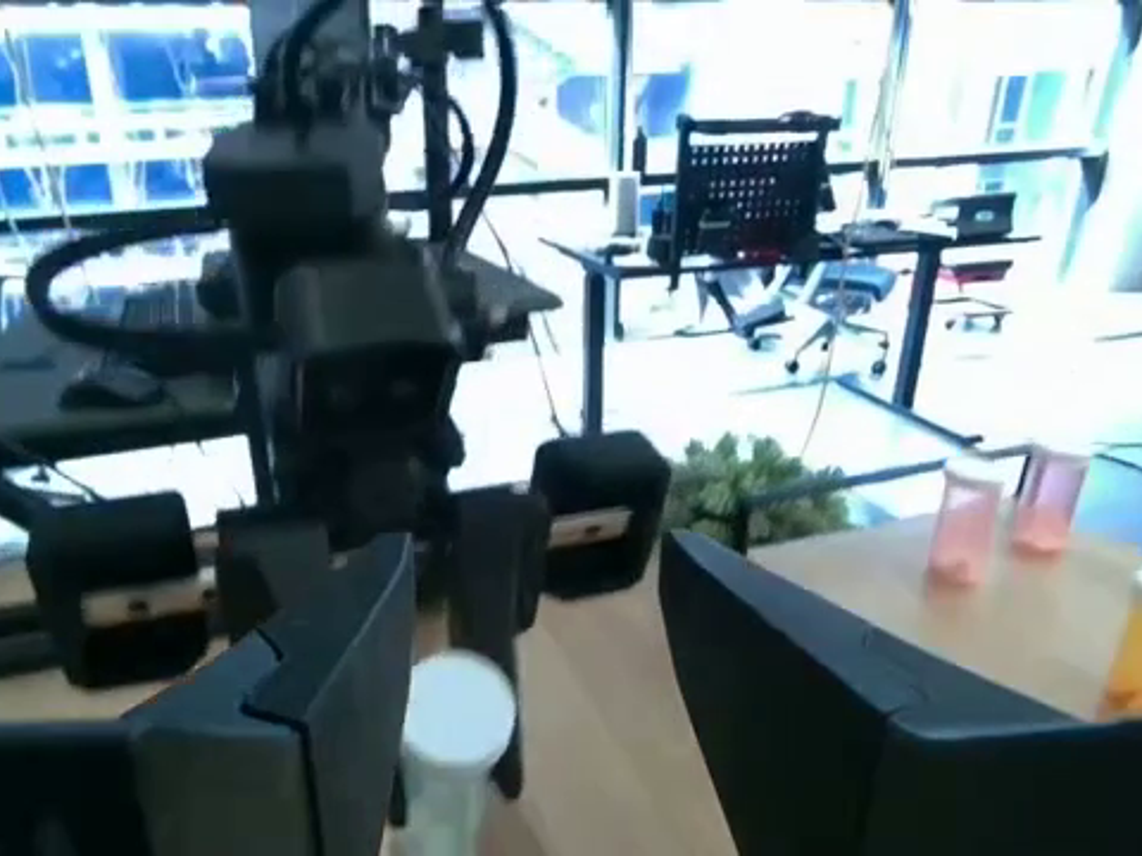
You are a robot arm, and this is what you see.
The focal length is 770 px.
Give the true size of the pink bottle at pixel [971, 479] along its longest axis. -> 6.4 cm
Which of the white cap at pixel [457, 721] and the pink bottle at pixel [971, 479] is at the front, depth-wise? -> The white cap
